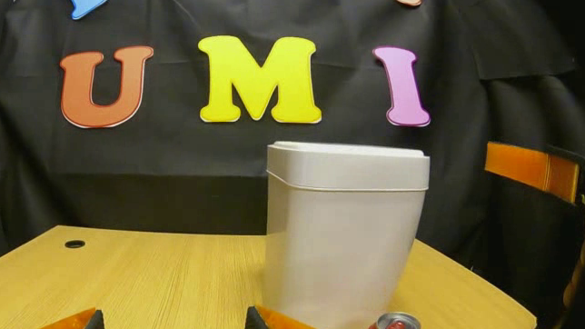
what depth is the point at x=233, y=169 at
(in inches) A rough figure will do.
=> That's 29 inches.
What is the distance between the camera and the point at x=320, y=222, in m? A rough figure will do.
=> The depth is 0.30 metres.
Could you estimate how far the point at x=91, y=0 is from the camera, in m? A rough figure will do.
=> Its depth is about 0.63 metres.
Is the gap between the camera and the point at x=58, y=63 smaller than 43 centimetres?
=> no
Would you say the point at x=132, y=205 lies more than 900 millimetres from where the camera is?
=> no
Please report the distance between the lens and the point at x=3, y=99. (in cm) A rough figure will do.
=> About 51 centimetres from the camera.
